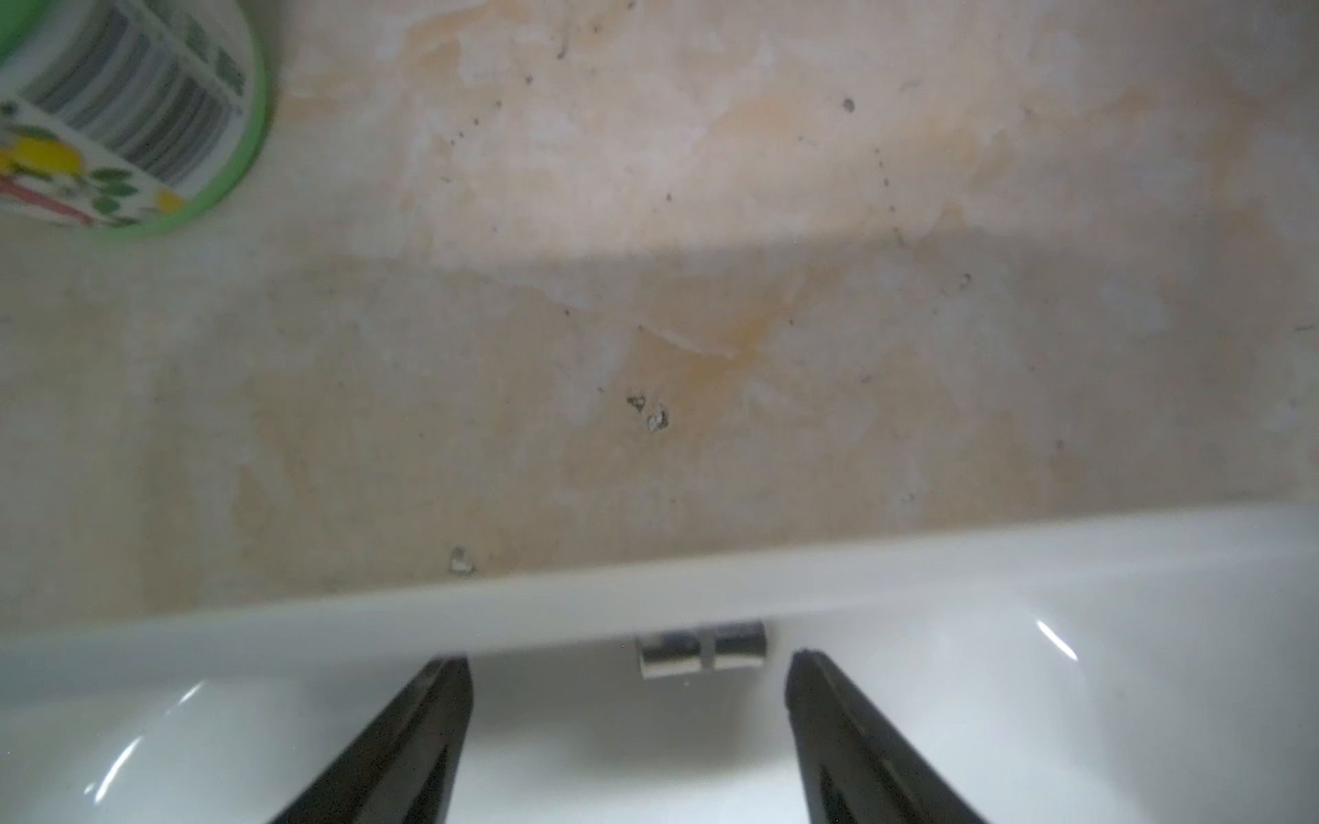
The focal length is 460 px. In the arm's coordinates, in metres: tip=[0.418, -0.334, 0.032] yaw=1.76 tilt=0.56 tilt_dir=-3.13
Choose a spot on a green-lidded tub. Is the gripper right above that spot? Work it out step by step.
Green-lidded tub: at (129, 106)
Going straight down, the gripper lands at: (640, 660)
Offset right in the picture ≈ -0.091 m
Offset up in the picture ≈ 0.099 m
Picture right, in the arm's axes = (cos(yaw), sin(yaw)) = (cos(1.76), sin(1.76)) = (-0.188, 0.982)
Picture up, in the arm's axes = (-sin(yaw), cos(yaw)) = (-0.982, -0.188)
Move = offset right × picture right + offset up × picture up = -0.091 × (-0.188, 0.982) + 0.099 × (-0.982, -0.188) = (-0.080, -0.108) m
New position = tip + move = (0.418, -0.334) + (-0.080, -0.108) = (0.338, -0.442) m
Distance to move = √((-0.080)² + (-0.108)²) = 0.134 m
Lined up (within 0.02 m)? 0.134 ≥ 0.02, so no
